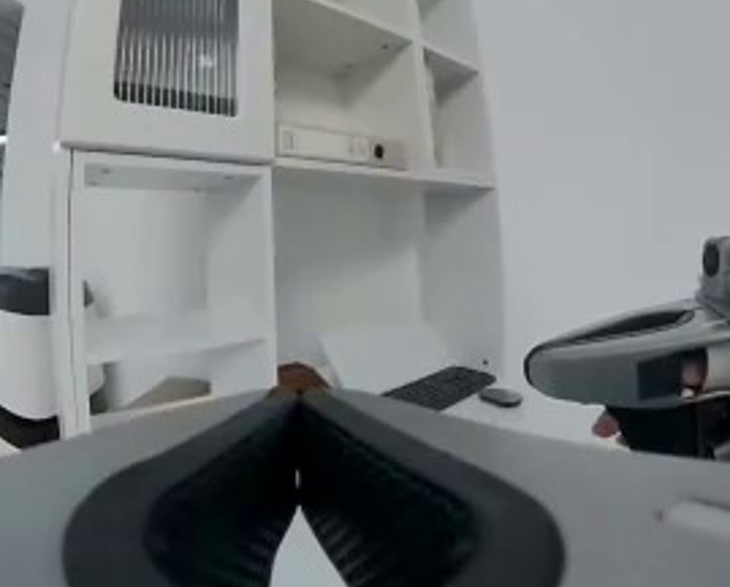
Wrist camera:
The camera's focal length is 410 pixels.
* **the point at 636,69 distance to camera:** 891 millimetres
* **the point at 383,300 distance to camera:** 1158 millimetres
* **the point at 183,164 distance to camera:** 431 millimetres
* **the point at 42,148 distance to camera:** 1162 millimetres
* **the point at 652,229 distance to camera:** 869 millimetres
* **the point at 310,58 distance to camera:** 751 millimetres
